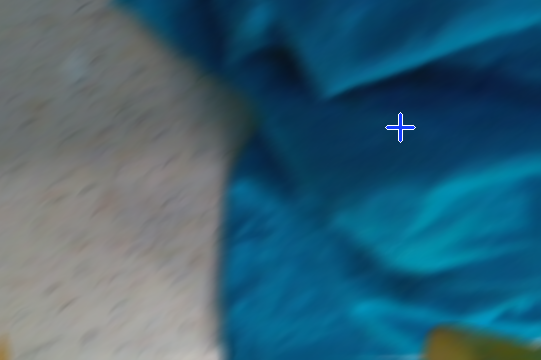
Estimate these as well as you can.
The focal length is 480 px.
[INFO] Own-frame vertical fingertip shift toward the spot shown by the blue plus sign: up
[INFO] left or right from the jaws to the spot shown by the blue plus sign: right
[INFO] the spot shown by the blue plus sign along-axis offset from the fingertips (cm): 4.8
